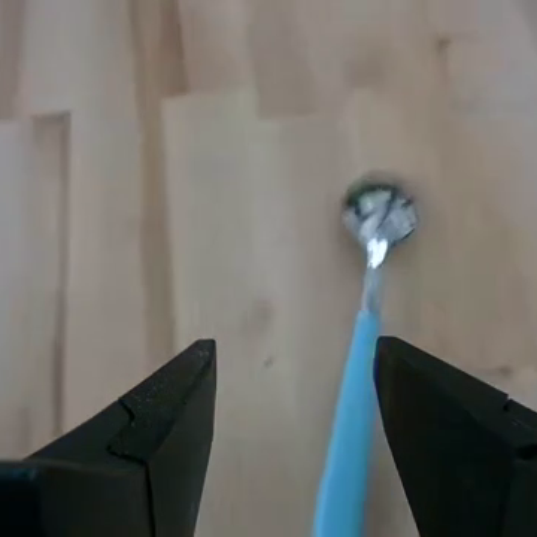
Ignoring left-right and up-down, how far ahead of the fingers along the gripper's axis is the blue handle seen at 345,433?
A: 70 mm B: 43 mm
Answer: B: 43 mm
Lining up with the blue handle seen at 345,433 — what's the left/right and up/down move for the gripper?
A: right by 22 mm / down by 55 mm B: right by 22 mm / up by 55 mm C: left by 22 mm / down by 55 mm D: left by 22 mm / up by 55 mm
Answer: A: right by 22 mm / down by 55 mm
